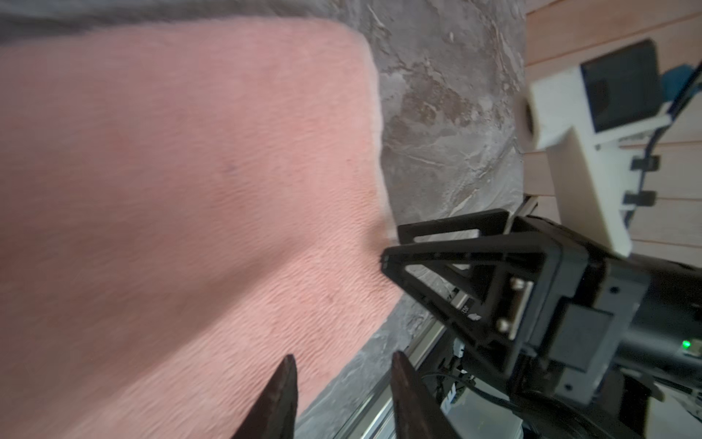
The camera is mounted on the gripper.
The point at <181, 77> sits 0.097 m from the camera.
The point at <225, 90> appears at a camera distance of 0.101 m.
distance from the point at <109, 246> to the point at <181, 77> is roughly 0.065 m
